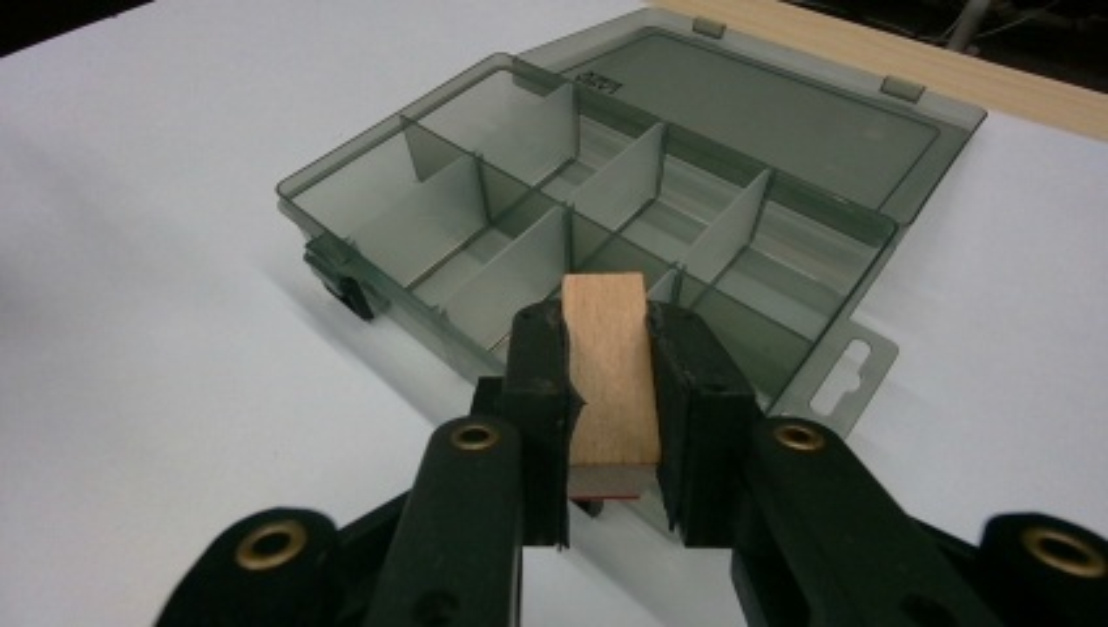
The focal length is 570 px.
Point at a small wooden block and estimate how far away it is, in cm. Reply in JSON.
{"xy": [612, 445], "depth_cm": 7.7}
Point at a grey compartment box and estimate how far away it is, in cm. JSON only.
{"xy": [667, 150], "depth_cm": 24.3}
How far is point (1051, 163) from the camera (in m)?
0.27
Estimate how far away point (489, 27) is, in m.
0.38
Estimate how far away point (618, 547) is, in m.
0.17
